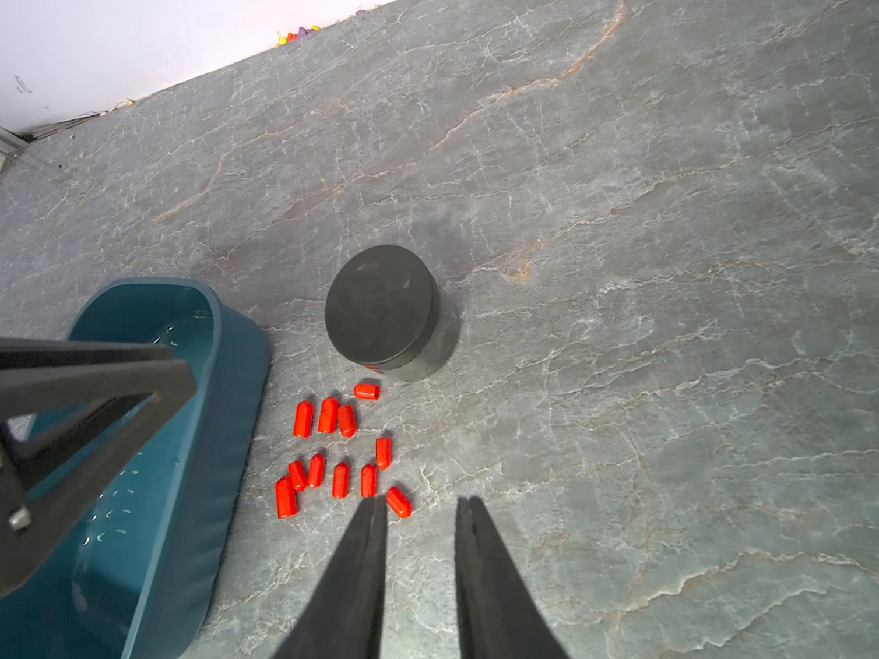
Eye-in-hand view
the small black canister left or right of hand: Left
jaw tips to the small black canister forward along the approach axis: 13 centimeters
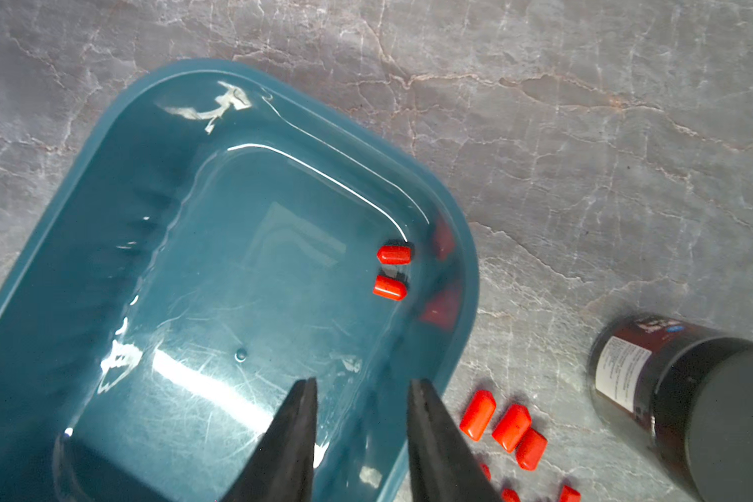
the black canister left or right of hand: Right
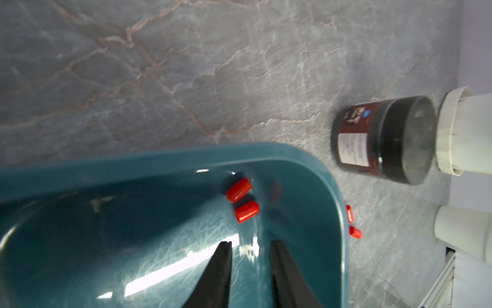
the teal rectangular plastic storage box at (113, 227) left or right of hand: Left
